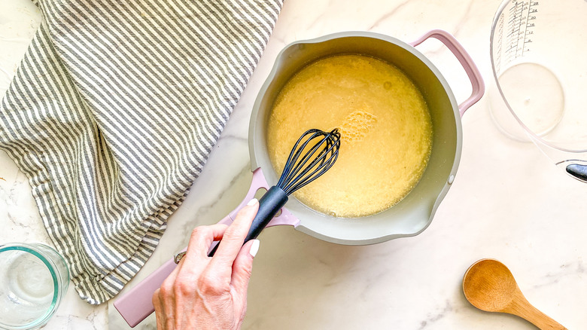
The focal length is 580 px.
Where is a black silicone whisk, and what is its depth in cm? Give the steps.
Position in the image: (296, 175)
Edges: (212, 255), (336, 129)
Apparent size = sqrt((336 - 212)**2 + (255 - 129)**2) = 177 px
Real size ~ 18.5 cm
Depth = focal length * real size / apparent size = 580 * 18.5 / 177 = 60.6 cm
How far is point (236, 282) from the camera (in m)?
0.54
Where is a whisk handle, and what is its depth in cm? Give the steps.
Position in the image: (263, 213)
Edges: (211, 256), (284, 191)
Apparent size = sqrt((284 - 211)**2 + (256 - 191)**2) = 98 px
Real size ~ 9.2 cm
Depth = focal length * real size / apparent size = 580 * 9.2 / 98 = 54.4 cm
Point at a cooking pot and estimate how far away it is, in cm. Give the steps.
Position in the image: (363, 226)
Edges: (123, 316), (472, 60)
Apparent size = sqrt((472 - 123)**2 + (316 - 60)**2) = 433 px
Real size ~ 45.0 cm
Depth = focal length * real size / apparent size = 580 * 45.0 / 433 = 60.3 cm
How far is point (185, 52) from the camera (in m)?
0.64
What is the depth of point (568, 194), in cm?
68.2
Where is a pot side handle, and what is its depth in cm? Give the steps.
Position in the image: (463, 62)
Edges: (436, 29), (480, 99)
Apparent size = sqrt((480 - 436)**2 + (99 - 29)**2) = 83 px
Real size ~ 8.6 cm
Depth = focal length * real size / apparent size = 580 * 8.6 / 83 = 60.1 cm
